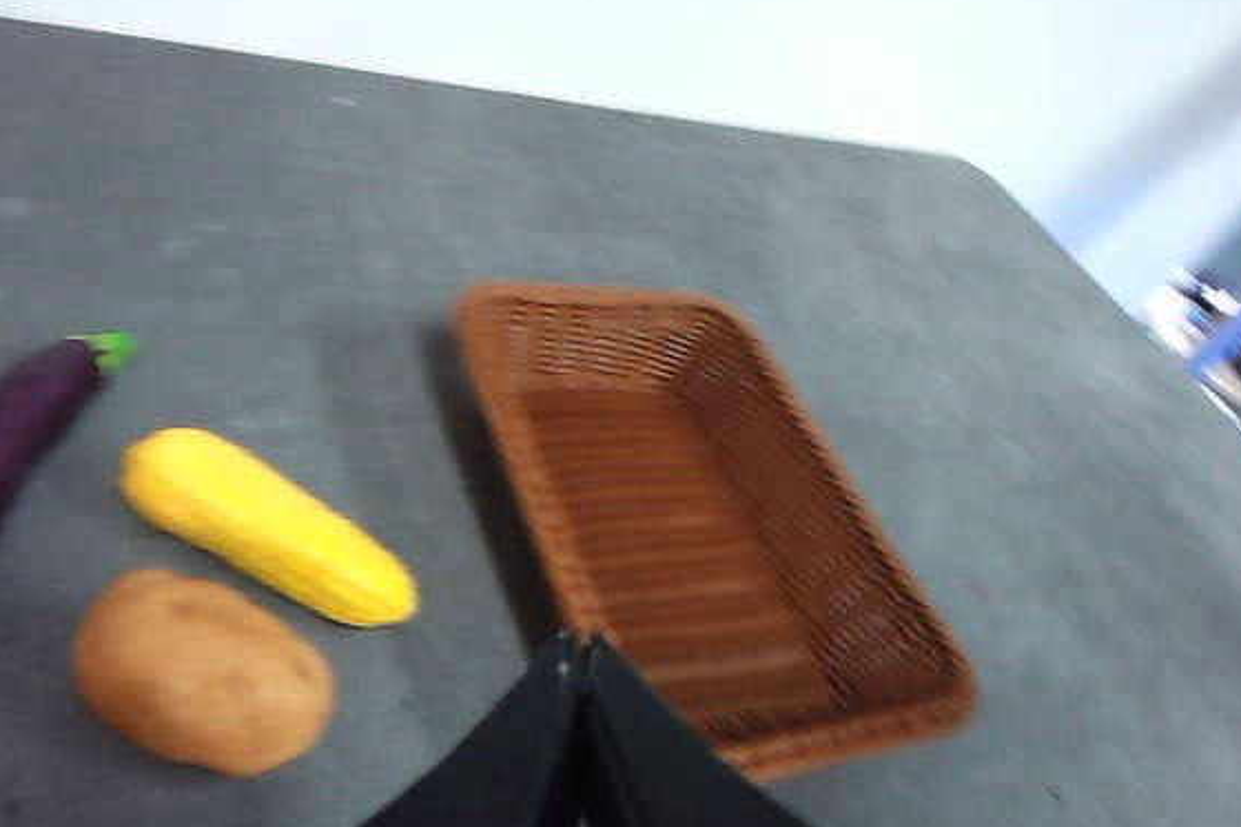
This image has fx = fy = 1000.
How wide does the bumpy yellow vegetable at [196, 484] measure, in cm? 4.2
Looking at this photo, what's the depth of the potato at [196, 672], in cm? 34.4
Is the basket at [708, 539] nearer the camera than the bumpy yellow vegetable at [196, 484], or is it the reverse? bumpy yellow vegetable
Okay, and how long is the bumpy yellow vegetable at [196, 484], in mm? 135
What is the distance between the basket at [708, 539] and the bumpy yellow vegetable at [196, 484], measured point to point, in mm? 269
